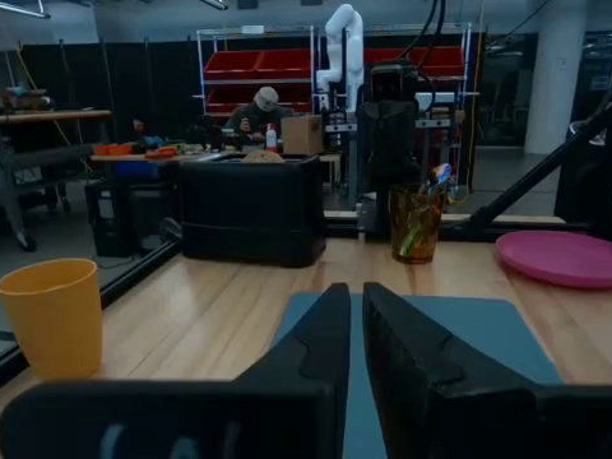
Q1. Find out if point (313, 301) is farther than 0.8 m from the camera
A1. No.

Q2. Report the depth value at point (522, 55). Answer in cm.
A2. 431.2 cm.

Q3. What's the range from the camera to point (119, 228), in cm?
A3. 301.9 cm.

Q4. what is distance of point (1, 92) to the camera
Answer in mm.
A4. 3514 mm.

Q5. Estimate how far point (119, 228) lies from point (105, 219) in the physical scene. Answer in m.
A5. 0.138 m.

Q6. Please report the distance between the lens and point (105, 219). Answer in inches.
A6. 120.2 in.

